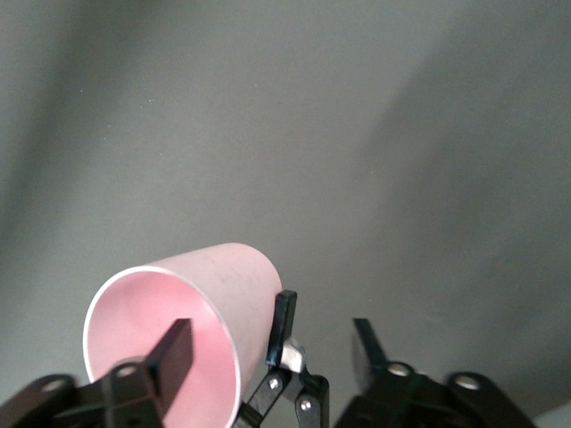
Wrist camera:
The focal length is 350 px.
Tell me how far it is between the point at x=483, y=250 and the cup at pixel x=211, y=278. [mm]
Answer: 535
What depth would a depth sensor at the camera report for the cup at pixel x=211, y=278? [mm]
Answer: 163
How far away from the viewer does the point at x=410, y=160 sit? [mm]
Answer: 521
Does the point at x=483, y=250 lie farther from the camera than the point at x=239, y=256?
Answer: yes
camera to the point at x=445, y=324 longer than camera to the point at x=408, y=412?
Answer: yes
